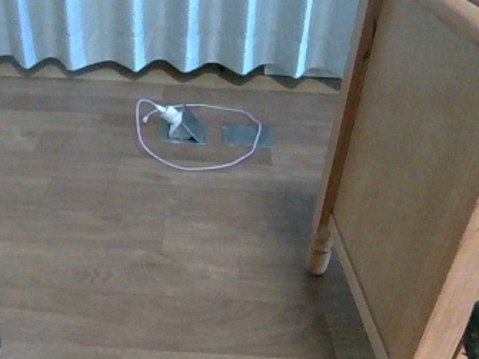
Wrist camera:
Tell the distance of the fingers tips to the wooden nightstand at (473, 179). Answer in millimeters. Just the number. 411
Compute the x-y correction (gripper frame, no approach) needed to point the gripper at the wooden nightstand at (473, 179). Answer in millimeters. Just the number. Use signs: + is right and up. 228, -128
